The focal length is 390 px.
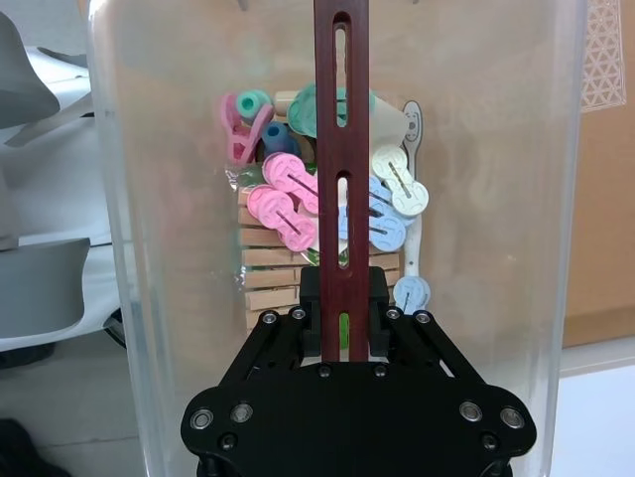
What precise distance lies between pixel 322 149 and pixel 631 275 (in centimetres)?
38.3

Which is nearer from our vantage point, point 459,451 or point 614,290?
point 459,451

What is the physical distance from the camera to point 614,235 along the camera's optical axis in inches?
14.40

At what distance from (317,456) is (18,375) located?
1.109 meters

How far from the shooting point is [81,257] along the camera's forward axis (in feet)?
1.228

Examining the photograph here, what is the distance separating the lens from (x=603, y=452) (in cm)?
36.2

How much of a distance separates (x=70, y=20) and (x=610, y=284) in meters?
1.065

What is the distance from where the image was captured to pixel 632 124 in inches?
13.80

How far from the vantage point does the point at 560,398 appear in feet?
1.182

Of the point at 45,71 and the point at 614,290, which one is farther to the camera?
the point at 45,71

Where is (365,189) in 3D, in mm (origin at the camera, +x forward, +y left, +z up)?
(149, -19, 19)

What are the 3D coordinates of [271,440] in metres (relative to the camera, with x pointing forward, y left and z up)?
(0.104, 0.012, -0.054)

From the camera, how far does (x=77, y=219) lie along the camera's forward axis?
1.575ft

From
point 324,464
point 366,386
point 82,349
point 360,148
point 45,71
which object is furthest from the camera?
point 82,349

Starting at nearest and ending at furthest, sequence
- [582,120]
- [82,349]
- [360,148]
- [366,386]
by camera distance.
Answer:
[366,386], [360,148], [582,120], [82,349]

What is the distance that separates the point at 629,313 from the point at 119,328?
92.1 centimetres

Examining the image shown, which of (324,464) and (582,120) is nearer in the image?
(324,464)

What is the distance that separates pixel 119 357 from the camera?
0.903 meters

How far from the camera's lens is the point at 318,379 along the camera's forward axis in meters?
0.122

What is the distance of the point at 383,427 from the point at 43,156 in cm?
52.0

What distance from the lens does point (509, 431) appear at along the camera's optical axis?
10.4 cm

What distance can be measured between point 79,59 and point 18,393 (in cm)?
79.0

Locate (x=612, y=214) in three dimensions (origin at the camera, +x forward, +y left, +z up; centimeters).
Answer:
(36.3, -28.0, 2.4)
